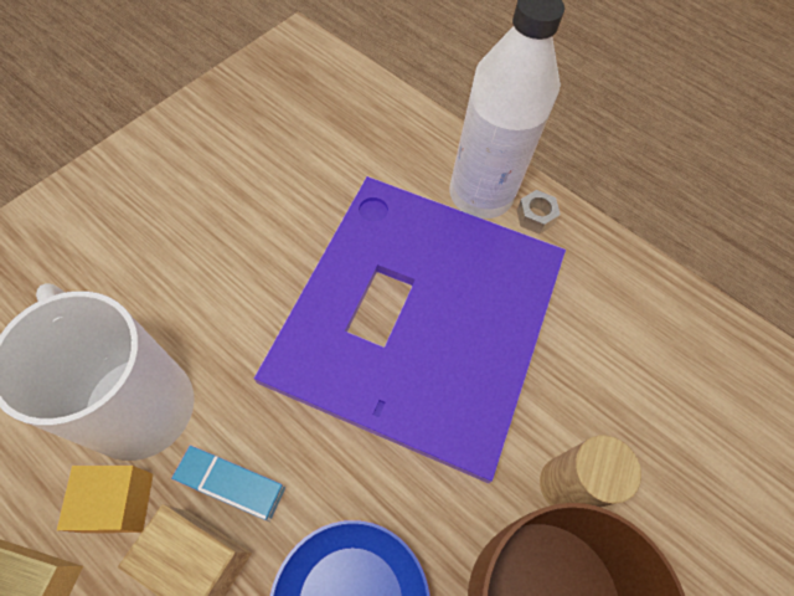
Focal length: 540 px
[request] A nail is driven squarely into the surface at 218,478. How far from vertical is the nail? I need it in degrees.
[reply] Approximately 0 degrees
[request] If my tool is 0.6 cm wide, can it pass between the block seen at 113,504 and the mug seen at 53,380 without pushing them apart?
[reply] Yep
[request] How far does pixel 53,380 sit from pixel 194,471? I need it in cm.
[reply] Approximately 10.8 cm
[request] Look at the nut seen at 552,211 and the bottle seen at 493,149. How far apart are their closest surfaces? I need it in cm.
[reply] Approximately 0.6 cm
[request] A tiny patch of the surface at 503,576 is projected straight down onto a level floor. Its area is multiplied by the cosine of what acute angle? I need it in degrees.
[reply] Approximately 0 degrees
